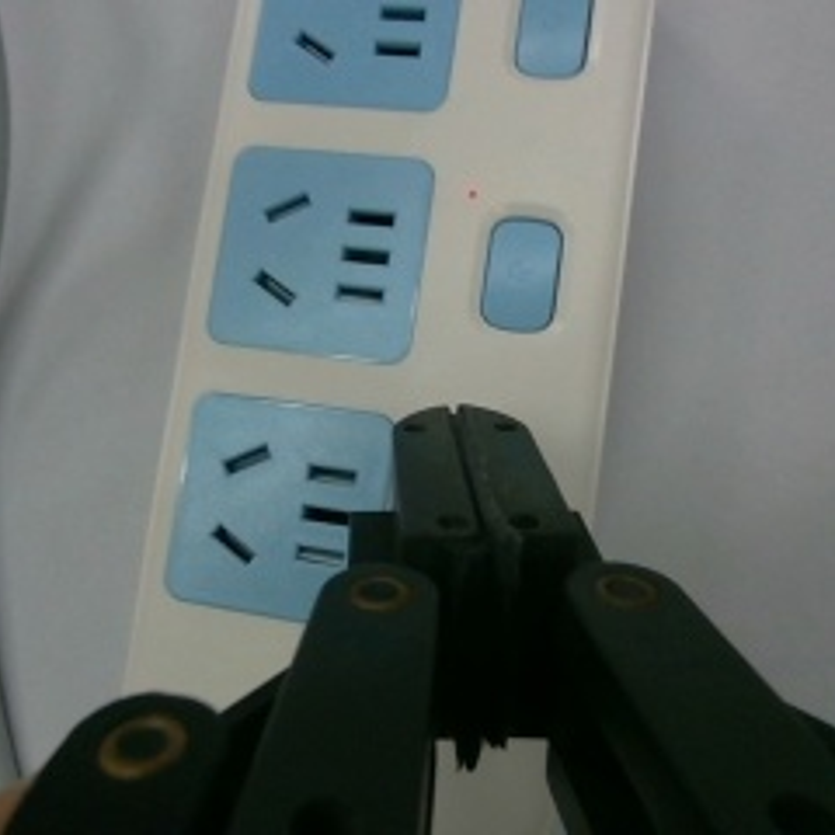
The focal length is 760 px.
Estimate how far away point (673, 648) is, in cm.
6.2
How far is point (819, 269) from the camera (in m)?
0.141
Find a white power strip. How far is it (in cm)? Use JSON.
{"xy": [405, 283], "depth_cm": 12.2}
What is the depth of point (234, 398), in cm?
12.4
